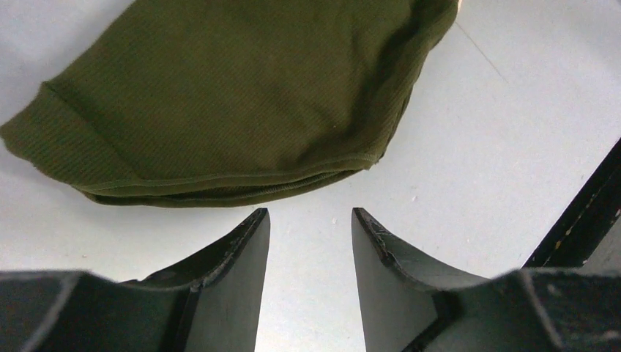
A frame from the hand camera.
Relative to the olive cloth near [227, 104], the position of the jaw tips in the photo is lower.
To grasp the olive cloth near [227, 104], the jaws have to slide left.
